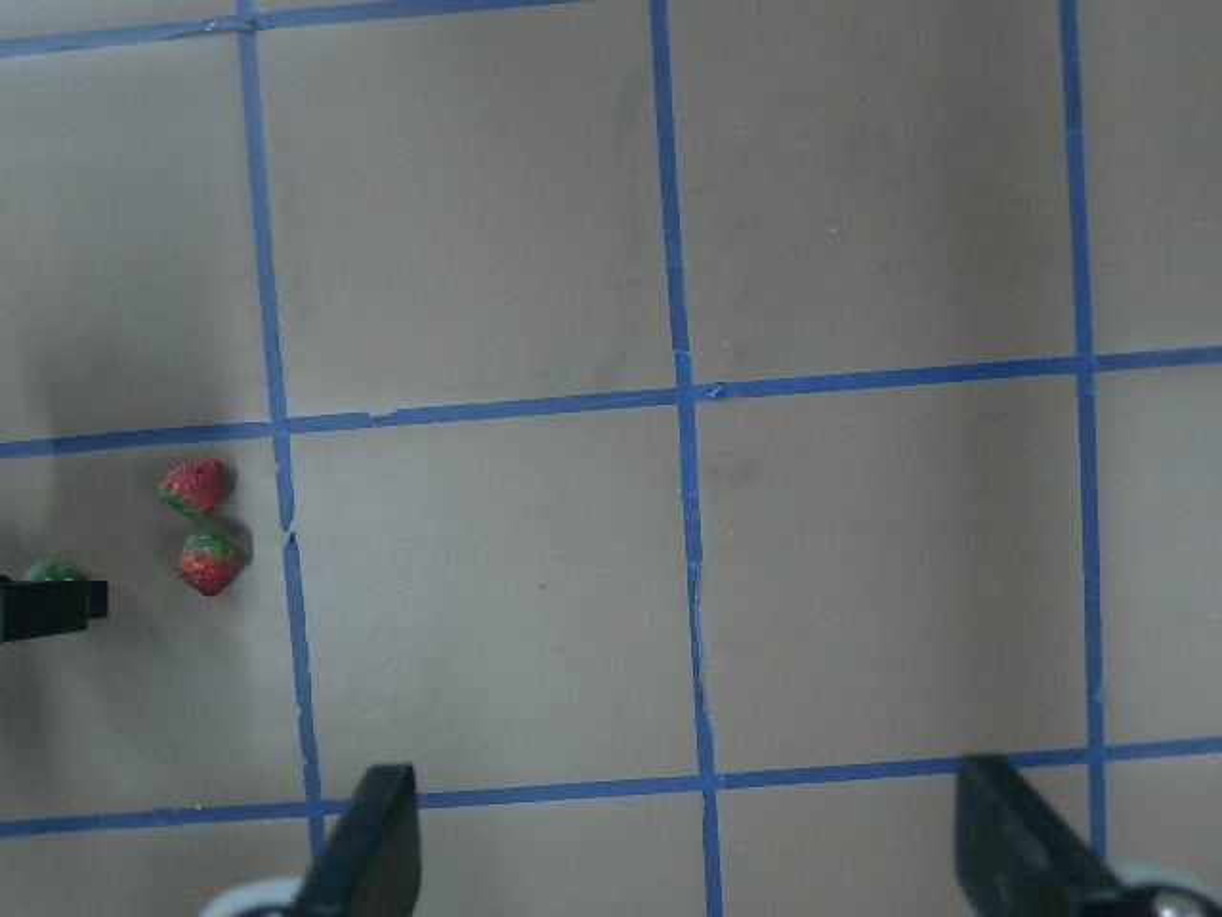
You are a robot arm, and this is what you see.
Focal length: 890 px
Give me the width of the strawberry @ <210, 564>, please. Just about 3.4 centimeters.
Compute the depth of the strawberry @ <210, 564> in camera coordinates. 50.8 centimeters.
